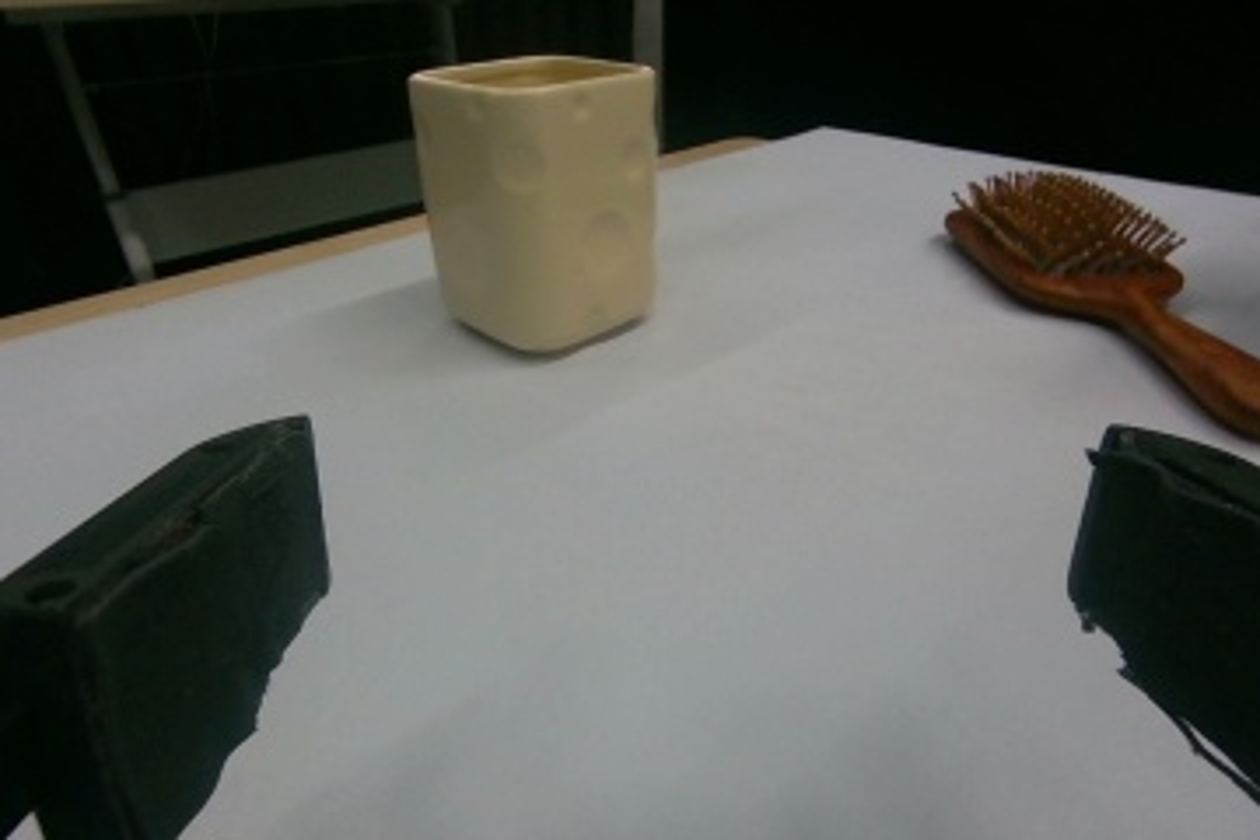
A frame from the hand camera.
**Question:** Does nudging the cream square cup on its left side, as the camera sees it, move it farther or closer, relative to the hairbrush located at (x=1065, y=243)? Format: JSON
**Answer:** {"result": "closer"}

**Question:** Which side of centre, right or left, is the only one the hairbrush is present in? Format: JSON
**Answer:** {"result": "right"}

